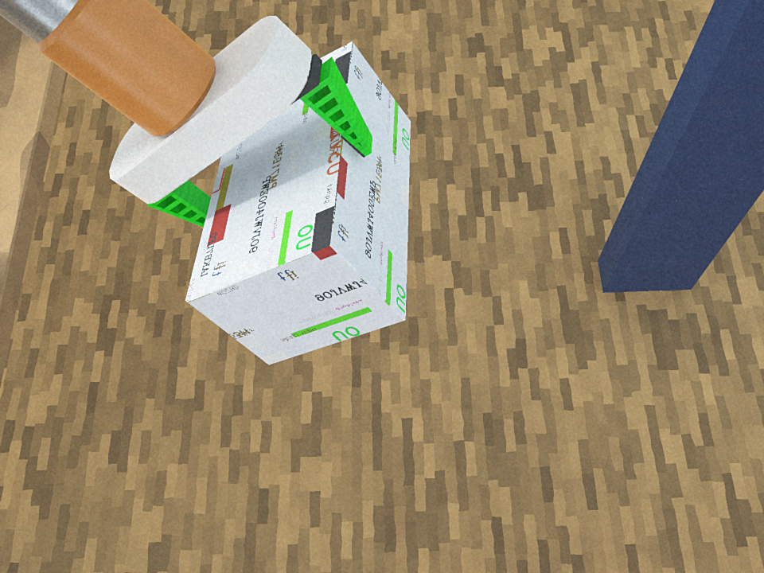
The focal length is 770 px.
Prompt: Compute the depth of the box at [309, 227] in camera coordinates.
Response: 367 millimetres.

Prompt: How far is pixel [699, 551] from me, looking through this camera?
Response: 1436 millimetres.

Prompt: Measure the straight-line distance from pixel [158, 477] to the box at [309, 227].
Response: 1303 millimetres.

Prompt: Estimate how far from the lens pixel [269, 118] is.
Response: 365 millimetres.

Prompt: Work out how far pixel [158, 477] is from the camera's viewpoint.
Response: 1535 millimetres.

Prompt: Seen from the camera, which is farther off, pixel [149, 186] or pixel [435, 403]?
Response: Pixel [435, 403].

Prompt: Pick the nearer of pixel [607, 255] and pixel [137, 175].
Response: Pixel [137, 175].

